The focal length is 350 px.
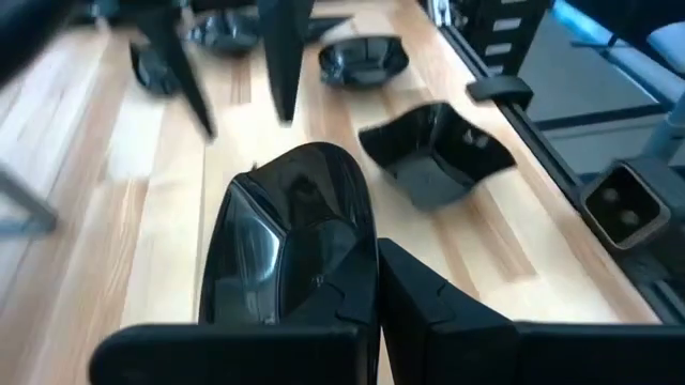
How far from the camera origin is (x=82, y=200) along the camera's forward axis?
0.893 feet

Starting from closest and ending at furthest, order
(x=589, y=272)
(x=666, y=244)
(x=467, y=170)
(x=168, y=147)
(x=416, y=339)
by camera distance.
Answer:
(x=416, y=339), (x=666, y=244), (x=589, y=272), (x=467, y=170), (x=168, y=147)

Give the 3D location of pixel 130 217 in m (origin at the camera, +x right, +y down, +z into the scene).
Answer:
(-0.163, 0.016, 0.261)

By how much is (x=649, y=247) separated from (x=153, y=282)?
31.5cm

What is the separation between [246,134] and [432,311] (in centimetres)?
28.4

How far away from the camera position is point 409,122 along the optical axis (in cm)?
27.7

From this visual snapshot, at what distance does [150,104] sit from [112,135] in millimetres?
49

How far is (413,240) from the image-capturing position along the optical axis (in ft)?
0.797

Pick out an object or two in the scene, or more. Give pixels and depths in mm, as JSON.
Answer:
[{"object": "glossy black mini plate", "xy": [289, 241], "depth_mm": 127}]

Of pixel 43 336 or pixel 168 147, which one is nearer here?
pixel 43 336

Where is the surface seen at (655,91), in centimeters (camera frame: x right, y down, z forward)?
(150.1, -50.6, 165.7)

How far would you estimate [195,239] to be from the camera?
248 millimetres

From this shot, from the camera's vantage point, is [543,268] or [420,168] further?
[420,168]

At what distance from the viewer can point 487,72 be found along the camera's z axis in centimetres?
36.7

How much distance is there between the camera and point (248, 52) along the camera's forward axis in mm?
401

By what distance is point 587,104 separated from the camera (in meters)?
1.635

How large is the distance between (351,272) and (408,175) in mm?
205

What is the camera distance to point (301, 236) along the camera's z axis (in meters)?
0.125
